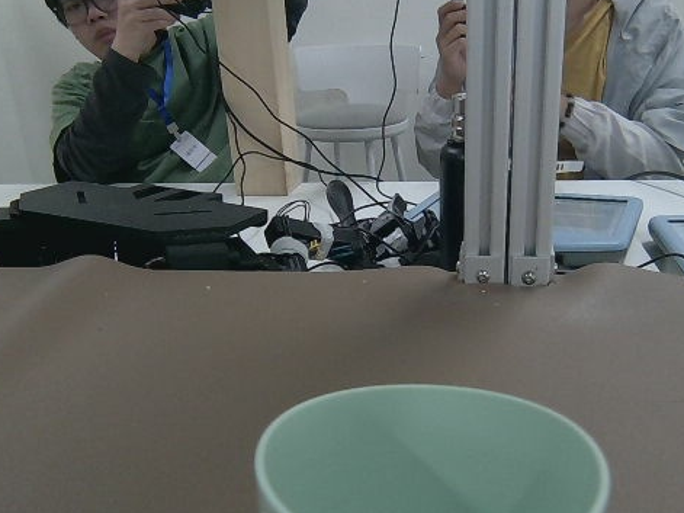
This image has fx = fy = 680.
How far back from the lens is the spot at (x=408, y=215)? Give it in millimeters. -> 930 millimeters
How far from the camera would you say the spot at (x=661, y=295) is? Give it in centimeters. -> 46.5 centimeters
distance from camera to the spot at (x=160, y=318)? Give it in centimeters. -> 48.8 centimeters
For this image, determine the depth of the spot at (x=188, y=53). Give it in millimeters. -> 1457 millimeters
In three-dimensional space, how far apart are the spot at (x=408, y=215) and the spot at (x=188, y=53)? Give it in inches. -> 30.2 inches
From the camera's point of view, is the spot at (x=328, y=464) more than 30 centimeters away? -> No
